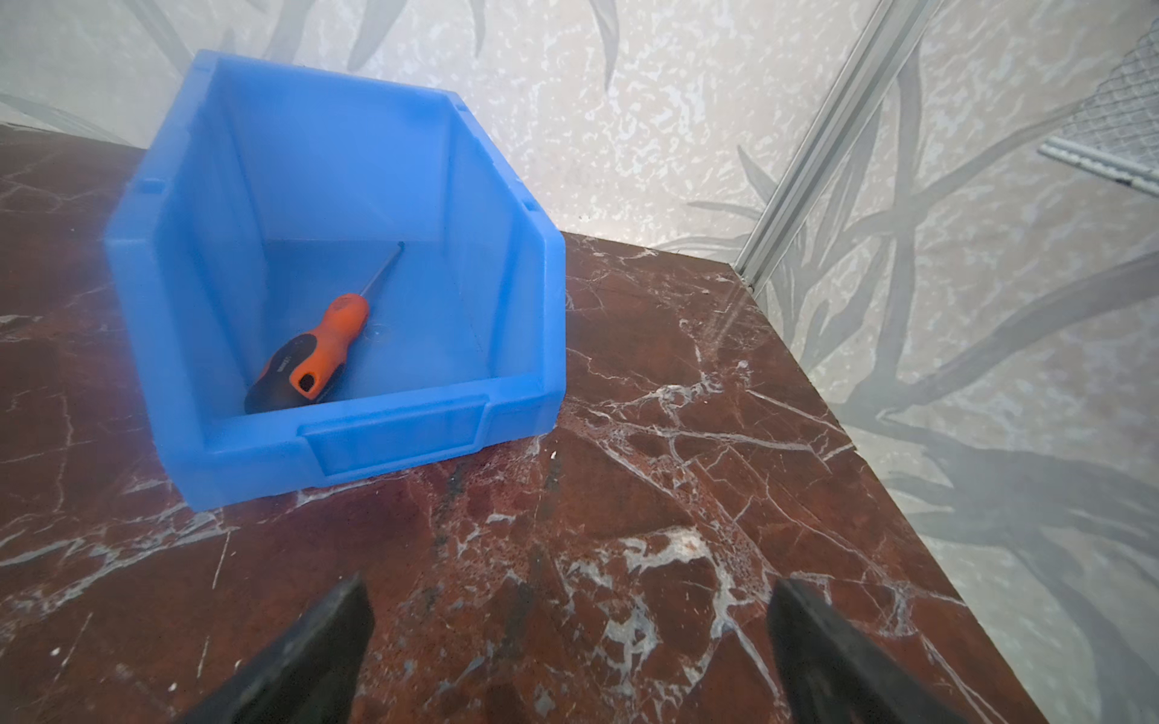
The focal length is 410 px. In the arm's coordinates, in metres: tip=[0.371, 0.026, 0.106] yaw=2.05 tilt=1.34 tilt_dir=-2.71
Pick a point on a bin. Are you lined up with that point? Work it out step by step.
Bin: pixel (402, 432)
Where the gripper would land if lowered vertically: (507, 707)
Gap right in the image ≈ -0.060 m
Gap up in the image ≈ 0.078 m
Image right, in the arm's axes = (cos(yaw), sin(yaw)) = (cos(2.05), sin(2.05)) = (-0.461, 0.887)
Image up, in the arm's axes = (-sin(yaw), cos(yaw)) = (-0.887, -0.461)
Move = gap right · image right + gap up · image up = -0.060 · (-0.461, 0.887) + 0.078 · (-0.887, -0.461) = (-0.042, -0.089) m
Goal = tip + move = (0.371, 0.026) + (-0.042, -0.089) = (0.329, -0.063) m
Distance to move = √((-0.042)² + (-0.089)²) = 0.098 m
Lined up (within 0.02 m)? 0.098 ≥ 0.02, so no
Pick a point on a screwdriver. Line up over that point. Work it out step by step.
Screwdriver: pixel (315, 351)
Where the gripper would land if lowered vertically: (507, 707)
Gap right in the image ≈ -0.116 m
Gap up in the image ≈ 0.124 m
Image right, in the arm's axes = (cos(yaw), sin(yaw)) = (cos(2.05), sin(2.05)) = (-0.461, 0.887)
Image up, in the arm's axes = (-sin(yaw), cos(yaw)) = (-0.887, -0.461)
Move = gap right · image right + gap up · image up = -0.116 · (-0.461, 0.887) + 0.124 · (-0.887, -0.461) = (-0.057, -0.160) m
Goal = tip + move = (0.371, 0.026) + (-0.057, -0.160) = (0.314, -0.134) m
Distance to move = √((-0.057)² + (-0.160)²) = 0.170 m
Lined up already (within 0.02 m)? 0.170 ≥ 0.02, so no
